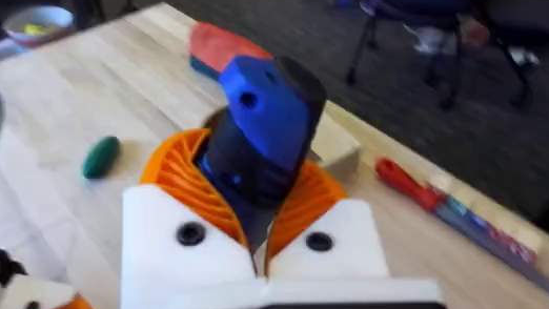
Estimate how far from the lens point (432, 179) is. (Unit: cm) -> 61.6
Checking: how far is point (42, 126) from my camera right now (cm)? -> 67.4
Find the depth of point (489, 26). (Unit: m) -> 2.137
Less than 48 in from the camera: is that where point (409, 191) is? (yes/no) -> yes
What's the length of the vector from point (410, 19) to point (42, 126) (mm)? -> 1962
